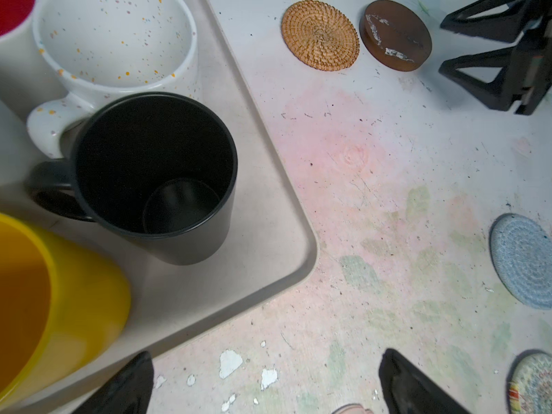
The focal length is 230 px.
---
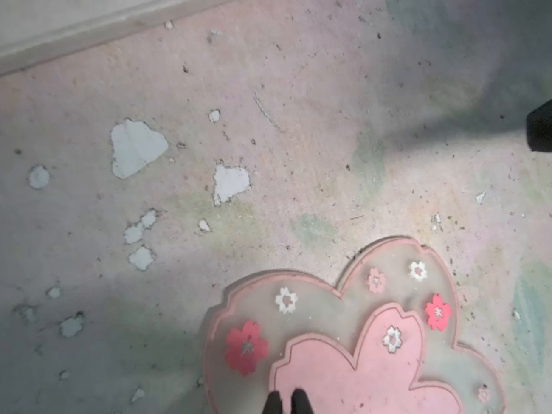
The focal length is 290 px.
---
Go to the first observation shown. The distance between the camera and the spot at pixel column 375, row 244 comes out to 253 millimeters.
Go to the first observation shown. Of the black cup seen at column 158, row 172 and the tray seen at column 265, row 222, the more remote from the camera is the tray.
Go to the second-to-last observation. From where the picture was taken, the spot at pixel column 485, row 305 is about 264 millimeters away.
